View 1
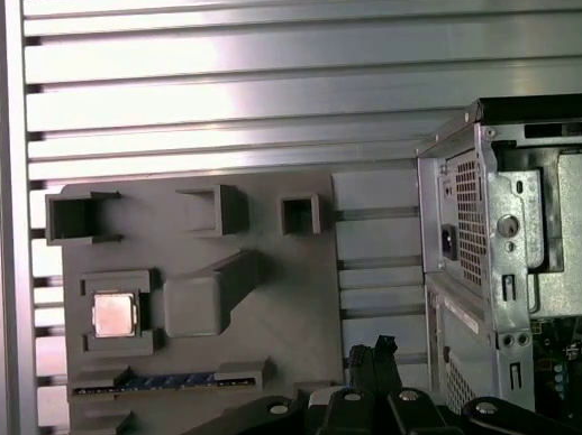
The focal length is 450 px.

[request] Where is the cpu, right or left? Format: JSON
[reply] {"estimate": "left"}
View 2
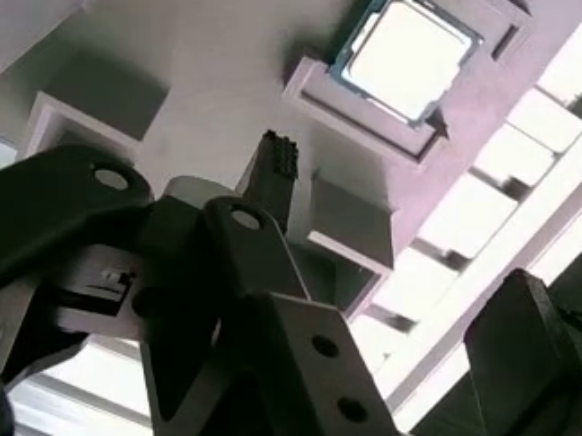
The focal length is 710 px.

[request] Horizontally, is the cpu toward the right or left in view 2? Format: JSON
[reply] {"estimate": "right"}
